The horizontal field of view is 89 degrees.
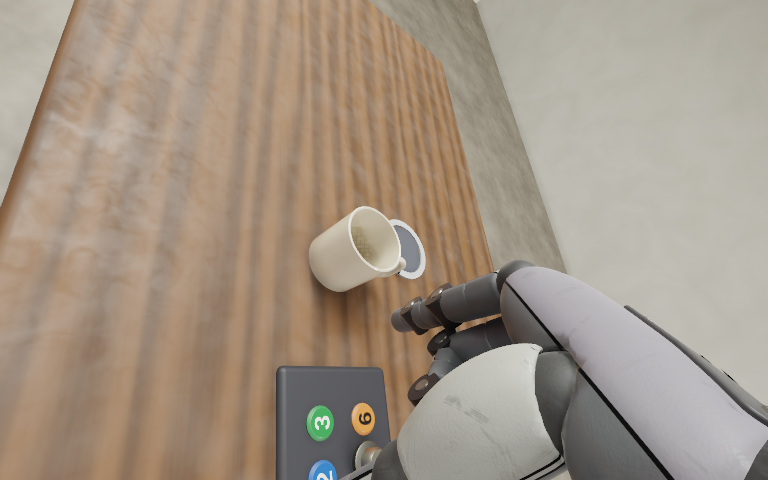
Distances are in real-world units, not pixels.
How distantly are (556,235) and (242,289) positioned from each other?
383.4 cm

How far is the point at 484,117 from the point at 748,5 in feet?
7.071

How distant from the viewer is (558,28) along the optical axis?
4.360 meters

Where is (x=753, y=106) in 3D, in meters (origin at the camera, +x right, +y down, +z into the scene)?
(2.784, -1.006, 2.970)

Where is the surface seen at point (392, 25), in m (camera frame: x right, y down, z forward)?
(0.025, -0.623, 1.144)

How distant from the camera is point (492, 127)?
3.829 m

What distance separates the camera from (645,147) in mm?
3446

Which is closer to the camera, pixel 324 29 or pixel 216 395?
pixel 216 395

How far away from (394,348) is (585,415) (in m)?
0.593

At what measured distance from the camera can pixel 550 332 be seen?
8.2cm

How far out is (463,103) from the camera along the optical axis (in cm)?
352.9

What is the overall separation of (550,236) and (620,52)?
190.2 centimetres

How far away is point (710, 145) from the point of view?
3109 mm

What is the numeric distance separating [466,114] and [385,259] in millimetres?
3178

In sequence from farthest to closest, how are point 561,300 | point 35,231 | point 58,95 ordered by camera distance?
point 58,95
point 35,231
point 561,300

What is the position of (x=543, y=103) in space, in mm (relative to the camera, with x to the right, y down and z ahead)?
(1733, -1483, 4282)

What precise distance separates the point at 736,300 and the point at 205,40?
3.604 m

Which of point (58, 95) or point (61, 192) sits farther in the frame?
point (58, 95)

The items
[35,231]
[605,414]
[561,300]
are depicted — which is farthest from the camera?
[35,231]

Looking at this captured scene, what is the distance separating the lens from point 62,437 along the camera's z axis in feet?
1.076

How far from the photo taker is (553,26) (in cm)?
441.2

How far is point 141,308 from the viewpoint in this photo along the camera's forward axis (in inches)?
16.00

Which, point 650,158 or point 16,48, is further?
point 650,158
